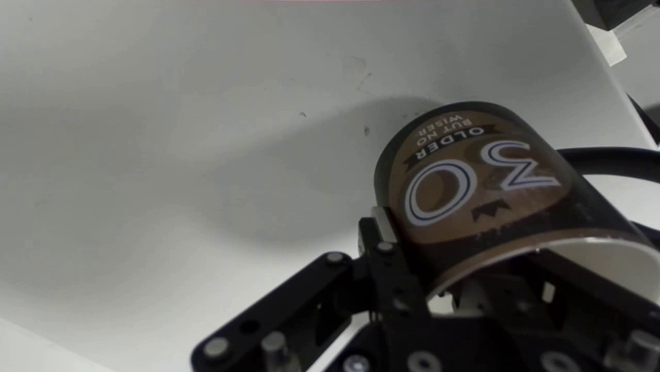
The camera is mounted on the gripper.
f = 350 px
the surface at (352,355) to the black mug near (479,180) straight line	7.7 centimeters
the black mug near (479,180) distance from lens	12.4 centimeters
farther target (the surface at (376,113), the surface at (33,229))	the surface at (33,229)
